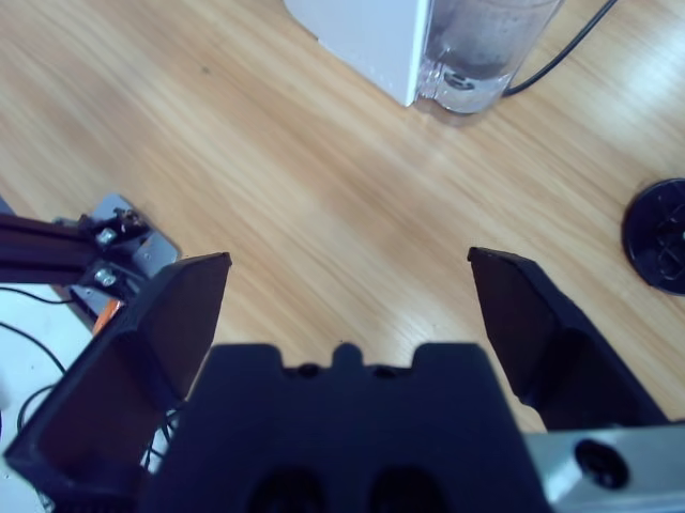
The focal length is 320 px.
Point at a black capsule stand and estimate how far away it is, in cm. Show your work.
Location: (661, 235)
Endpoints: (653, 184), (653, 286)
Size in the image = 286 - 184 = 102 px
Real size ≈ 9.6 cm
Depth = focal length · real size / size in the image = 320 · 9.6 / 102 = 30.1 cm
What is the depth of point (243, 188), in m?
0.339
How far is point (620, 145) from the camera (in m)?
0.303
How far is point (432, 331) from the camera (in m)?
0.310
